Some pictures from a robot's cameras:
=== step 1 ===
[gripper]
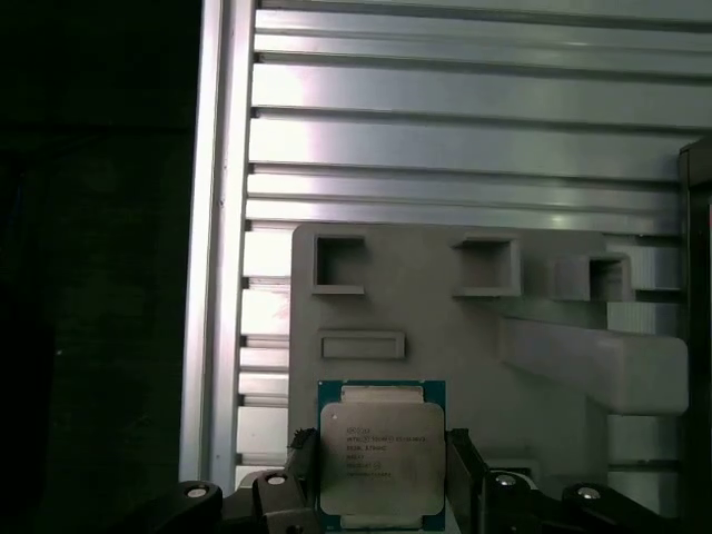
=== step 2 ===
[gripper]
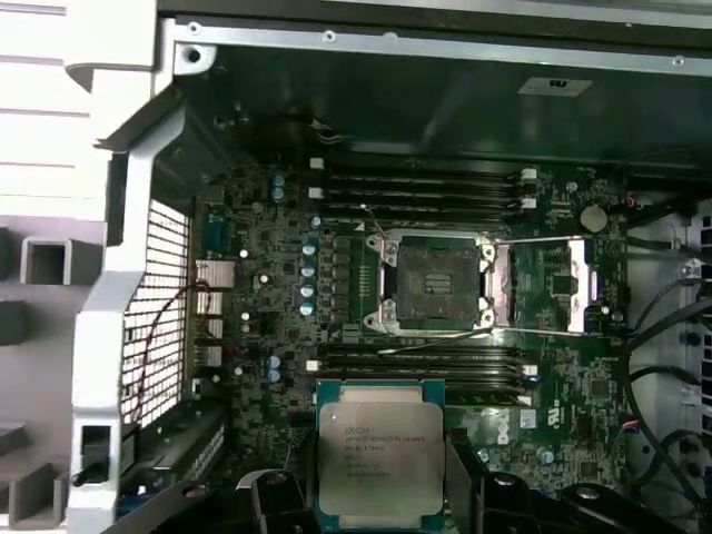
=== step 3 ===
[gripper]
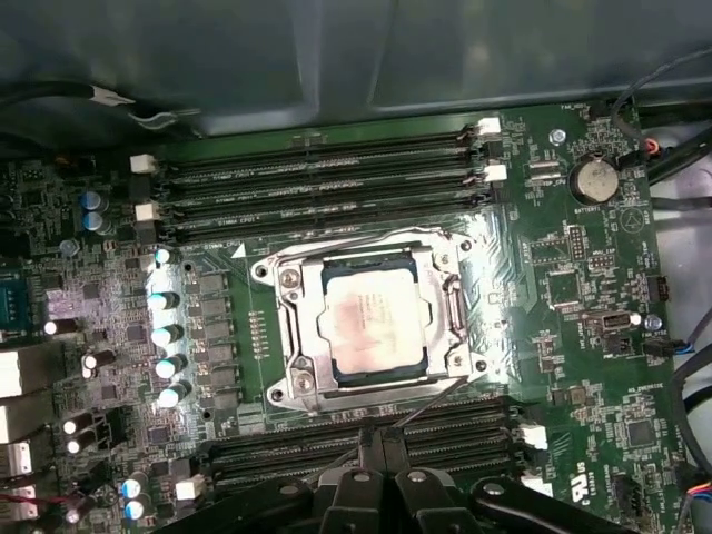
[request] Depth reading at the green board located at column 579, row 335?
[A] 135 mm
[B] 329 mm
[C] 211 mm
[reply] [C]
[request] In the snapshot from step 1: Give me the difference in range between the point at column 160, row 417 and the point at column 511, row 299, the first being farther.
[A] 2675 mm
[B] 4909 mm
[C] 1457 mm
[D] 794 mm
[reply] [D]
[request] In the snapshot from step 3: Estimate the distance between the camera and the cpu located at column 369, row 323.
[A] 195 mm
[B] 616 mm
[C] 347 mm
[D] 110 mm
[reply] [A]
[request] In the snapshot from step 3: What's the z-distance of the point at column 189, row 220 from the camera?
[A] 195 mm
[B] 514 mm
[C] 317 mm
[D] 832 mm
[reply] [A]
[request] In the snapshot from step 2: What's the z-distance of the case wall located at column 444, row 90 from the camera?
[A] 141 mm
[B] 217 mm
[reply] [B]
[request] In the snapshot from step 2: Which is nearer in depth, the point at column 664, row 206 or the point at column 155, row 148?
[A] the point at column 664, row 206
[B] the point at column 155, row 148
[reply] [B]
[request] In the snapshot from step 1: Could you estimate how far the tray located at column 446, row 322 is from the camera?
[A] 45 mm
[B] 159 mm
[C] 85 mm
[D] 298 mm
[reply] [D]
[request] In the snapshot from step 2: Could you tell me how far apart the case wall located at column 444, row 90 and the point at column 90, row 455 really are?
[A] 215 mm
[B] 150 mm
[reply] [A]
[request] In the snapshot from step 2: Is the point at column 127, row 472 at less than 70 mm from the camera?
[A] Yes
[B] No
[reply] [B]
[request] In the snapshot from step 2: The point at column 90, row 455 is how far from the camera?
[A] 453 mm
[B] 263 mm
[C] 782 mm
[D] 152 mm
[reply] [D]
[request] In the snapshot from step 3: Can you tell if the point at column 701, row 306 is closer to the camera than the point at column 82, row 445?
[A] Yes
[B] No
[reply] [B]
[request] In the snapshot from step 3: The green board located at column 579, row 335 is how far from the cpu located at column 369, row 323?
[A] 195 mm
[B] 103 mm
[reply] [B]
